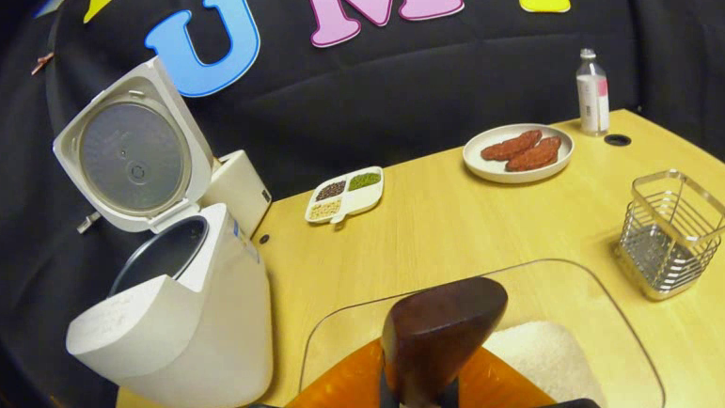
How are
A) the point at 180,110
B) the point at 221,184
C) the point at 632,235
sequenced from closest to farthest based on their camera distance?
the point at 632,235 → the point at 180,110 → the point at 221,184

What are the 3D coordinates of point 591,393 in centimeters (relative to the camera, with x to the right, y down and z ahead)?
(16.1, 16.5, 13.1)

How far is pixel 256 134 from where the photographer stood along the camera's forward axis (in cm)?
69.8

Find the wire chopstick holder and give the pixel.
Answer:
(670,246)

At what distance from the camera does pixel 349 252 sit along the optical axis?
44.2 cm

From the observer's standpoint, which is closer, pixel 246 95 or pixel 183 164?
pixel 183 164

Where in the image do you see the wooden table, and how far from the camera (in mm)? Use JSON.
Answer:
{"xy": [425, 236], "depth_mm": 410}

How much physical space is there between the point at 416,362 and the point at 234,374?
0.256 meters

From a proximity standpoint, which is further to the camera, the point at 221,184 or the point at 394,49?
the point at 394,49

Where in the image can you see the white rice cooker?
(185, 319)

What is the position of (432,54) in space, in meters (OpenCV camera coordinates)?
(0.144, -0.387, 0.596)

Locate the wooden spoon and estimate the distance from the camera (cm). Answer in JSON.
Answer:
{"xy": [433, 335], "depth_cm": 6.8}

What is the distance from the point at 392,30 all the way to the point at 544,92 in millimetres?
433

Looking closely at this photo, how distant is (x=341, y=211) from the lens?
53.2 cm

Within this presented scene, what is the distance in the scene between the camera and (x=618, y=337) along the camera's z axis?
16.6 centimetres

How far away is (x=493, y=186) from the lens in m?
0.448

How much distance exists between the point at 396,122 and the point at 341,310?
515 millimetres

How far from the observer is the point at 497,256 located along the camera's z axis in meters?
0.323

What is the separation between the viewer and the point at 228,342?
0.247m

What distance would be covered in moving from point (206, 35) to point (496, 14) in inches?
27.27

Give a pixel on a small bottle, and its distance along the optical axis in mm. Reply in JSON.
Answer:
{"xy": [591, 105], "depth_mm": 421}

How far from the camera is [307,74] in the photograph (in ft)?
2.045
